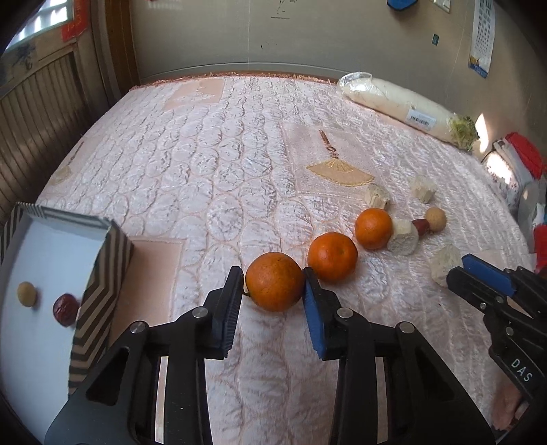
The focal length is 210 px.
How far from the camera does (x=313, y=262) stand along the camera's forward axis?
132 mm

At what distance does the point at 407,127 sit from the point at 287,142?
0.266m

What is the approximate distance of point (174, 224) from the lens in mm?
159

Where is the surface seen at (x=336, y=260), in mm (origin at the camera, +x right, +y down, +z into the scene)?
(41, 23, 126)

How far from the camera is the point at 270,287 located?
98 millimetres

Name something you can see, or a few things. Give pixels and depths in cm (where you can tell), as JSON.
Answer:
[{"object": "striped box", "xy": [103, 281], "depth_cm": 10.1}, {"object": "red date", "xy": [64, 309]}, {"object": "small tan fruit", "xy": [26, 293]}, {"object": "pale chunk", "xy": [404, 237], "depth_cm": 14.3}, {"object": "pink quilted bedspread", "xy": [205, 164], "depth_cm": 20.2}]

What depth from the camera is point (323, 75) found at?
54.9 cm

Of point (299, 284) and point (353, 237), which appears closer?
point (299, 284)

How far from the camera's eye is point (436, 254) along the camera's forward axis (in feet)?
0.472

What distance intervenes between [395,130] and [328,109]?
0.123m

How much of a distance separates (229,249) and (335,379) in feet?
0.385

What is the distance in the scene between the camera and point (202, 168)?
0.650ft

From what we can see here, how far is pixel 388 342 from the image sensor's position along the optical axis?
0.203ft

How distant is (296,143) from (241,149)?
0.214ft

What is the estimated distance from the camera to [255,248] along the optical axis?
0.153 metres

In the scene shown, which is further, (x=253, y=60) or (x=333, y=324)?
(x=253, y=60)

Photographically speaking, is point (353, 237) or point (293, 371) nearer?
point (293, 371)

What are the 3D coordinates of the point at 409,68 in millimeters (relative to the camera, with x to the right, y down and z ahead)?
(507, -566, 480)
